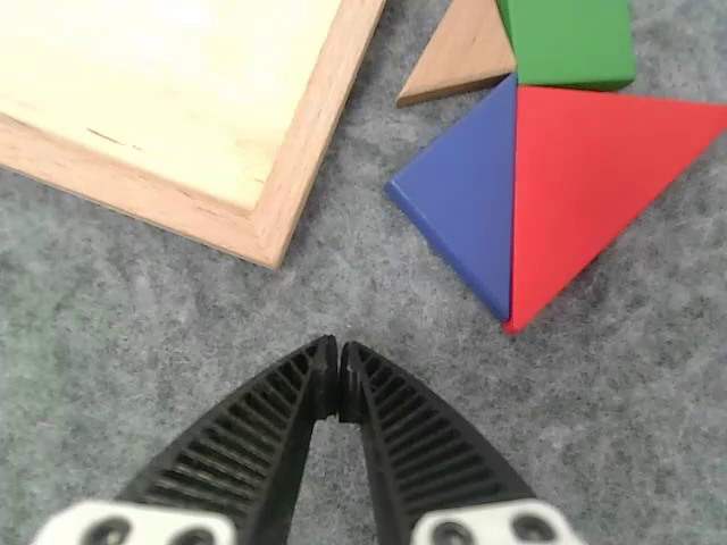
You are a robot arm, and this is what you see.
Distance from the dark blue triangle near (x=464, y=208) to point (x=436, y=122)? Around 2.9 cm, point to point.
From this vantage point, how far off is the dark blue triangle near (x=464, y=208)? The depth is 13.5 cm.
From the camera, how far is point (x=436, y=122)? Depth: 14.6 cm.
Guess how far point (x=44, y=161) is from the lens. I'd estimate 12.4 cm.
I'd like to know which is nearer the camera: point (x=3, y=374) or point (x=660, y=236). Point (x=3, y=374) is closest.
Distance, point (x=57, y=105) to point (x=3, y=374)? 7.0 cm or so.
